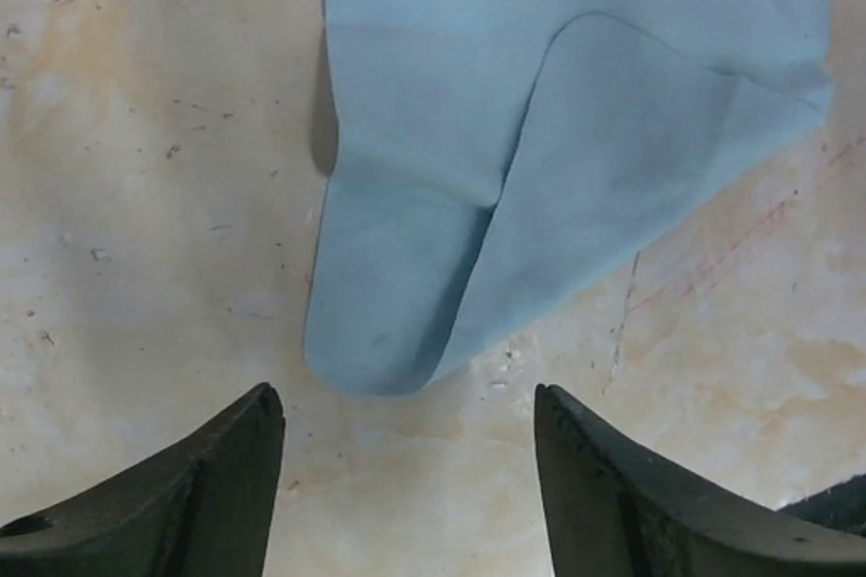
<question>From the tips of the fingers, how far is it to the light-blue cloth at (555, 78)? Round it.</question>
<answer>0.09 m away.</answer>
